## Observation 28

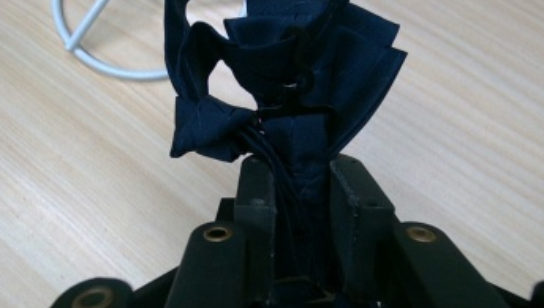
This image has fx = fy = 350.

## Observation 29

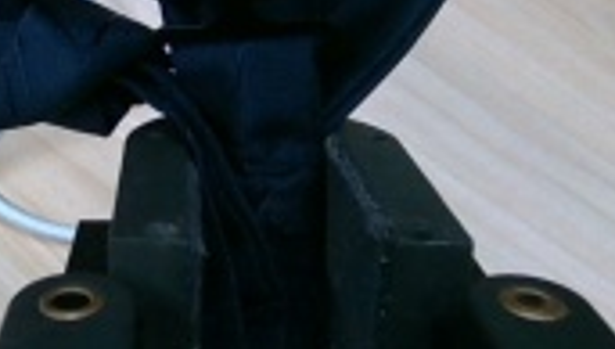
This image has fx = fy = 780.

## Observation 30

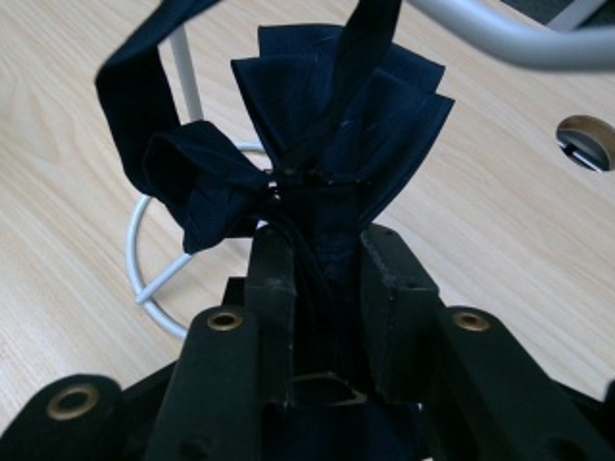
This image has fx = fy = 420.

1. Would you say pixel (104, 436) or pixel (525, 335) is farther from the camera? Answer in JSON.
{"value": "pixel (525, 335)"}
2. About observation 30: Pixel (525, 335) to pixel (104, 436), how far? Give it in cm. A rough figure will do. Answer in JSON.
{"value_cm": 25}
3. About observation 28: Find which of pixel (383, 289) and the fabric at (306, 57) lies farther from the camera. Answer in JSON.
{"value": "fabric at (306, 57)"}
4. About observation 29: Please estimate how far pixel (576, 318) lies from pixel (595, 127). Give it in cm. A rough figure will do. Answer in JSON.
{"value_cm": 24}
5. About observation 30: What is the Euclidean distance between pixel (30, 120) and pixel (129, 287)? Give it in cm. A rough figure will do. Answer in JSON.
{"value_cm": 15}
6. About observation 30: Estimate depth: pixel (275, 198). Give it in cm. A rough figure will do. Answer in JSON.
{"value_cm": 10}
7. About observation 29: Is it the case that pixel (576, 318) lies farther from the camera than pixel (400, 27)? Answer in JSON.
{"value": false}
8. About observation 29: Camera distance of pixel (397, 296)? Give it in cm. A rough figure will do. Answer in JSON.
{"value_cm": 7}
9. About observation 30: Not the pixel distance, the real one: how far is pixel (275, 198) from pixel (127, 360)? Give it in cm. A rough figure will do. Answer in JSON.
{"value_cm": 17}
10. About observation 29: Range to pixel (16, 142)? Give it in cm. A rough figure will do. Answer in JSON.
{"value_cm": 28}
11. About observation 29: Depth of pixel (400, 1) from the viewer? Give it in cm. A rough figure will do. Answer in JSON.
{"value_cm": 10}
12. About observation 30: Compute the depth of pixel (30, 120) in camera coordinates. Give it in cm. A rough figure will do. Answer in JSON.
{"value_cm": 28}
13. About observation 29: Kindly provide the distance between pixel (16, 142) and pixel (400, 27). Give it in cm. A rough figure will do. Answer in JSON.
{"value_cm": 22}
